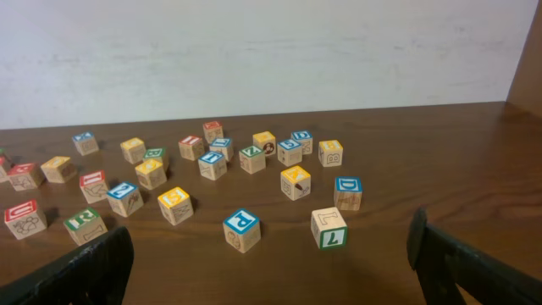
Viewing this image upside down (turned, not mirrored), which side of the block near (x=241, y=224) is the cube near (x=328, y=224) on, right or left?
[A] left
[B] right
A
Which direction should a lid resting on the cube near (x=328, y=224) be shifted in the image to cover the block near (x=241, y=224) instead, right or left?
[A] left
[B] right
A
